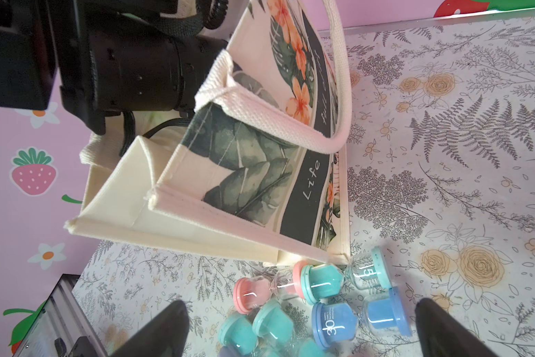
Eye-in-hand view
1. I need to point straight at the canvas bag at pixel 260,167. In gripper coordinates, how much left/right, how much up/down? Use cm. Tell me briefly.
Go 3.1 centimeters left and 2.1 centimeters up.
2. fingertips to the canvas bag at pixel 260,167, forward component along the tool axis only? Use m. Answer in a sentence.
The gripper's remaining advance to be level with the canvas bag at pixel 260,167 is 0.097 meters.
